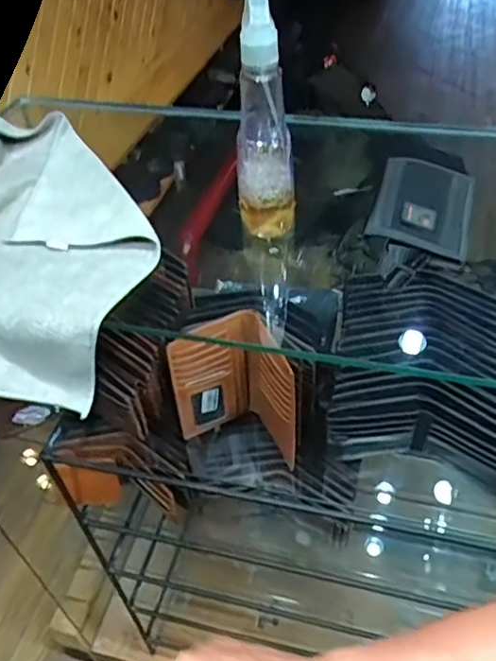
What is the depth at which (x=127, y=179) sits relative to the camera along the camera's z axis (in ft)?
7.072

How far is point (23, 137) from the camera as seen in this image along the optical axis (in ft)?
2.343

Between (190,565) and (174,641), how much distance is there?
1.297 ft

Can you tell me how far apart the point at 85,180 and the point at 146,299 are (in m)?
0.211

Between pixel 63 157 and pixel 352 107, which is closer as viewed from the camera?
pixel 63 157

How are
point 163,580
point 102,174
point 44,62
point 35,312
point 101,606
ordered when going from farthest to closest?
1. point 44,62
2. point 101,606
3. point 163,580
4. point 102,174
5. point 35,312

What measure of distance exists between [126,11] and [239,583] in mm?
1782

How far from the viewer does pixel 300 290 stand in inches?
34.69

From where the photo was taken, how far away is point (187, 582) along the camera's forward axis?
102.9 centimetres

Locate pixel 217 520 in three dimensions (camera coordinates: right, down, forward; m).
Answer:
(-0.045, 0.285, 0.894)

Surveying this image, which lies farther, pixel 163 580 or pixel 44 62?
pixel 44 62

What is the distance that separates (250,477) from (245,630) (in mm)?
468

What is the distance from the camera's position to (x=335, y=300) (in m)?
0.865

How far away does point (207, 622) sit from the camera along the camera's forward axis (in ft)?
3.709

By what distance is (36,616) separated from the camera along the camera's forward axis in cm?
147.9

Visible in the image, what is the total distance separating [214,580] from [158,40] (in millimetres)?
1824

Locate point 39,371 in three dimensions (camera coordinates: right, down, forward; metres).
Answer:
(-0.196, 0.038, 0.562)

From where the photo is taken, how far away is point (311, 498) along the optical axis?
0.819m

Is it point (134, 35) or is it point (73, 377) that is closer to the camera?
point (73, 377)

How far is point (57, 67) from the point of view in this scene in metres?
1.725

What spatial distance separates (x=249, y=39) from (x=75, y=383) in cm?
34.0

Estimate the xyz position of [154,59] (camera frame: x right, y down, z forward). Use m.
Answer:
(-0.333, -0.967, 2.116)

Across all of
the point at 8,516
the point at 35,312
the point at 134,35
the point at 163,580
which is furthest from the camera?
the point at 134,35
